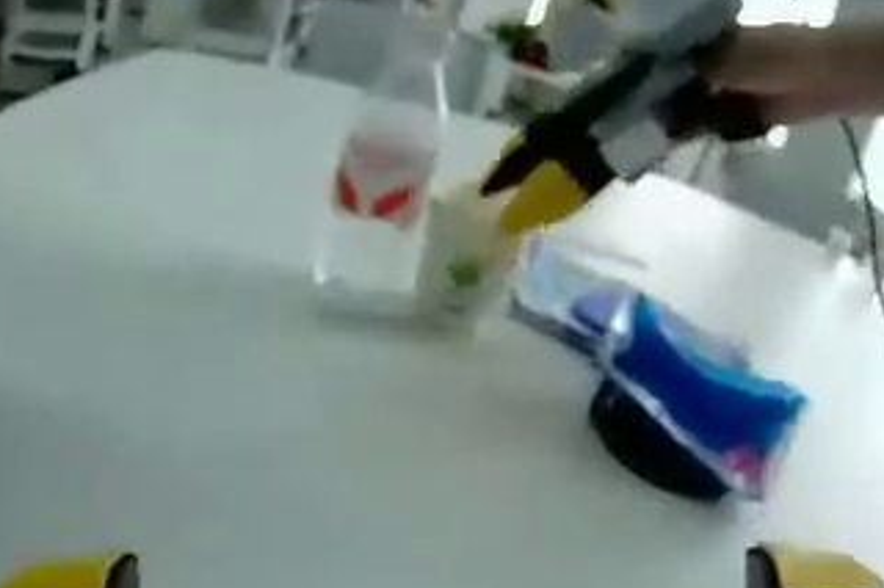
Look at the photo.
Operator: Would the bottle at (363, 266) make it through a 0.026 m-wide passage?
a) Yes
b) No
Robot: b
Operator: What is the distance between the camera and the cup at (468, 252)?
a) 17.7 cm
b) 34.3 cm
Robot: b
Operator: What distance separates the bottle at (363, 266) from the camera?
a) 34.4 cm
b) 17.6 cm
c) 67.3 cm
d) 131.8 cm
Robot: a
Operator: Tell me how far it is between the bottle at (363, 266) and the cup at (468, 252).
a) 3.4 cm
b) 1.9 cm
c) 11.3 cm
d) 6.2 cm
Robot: d
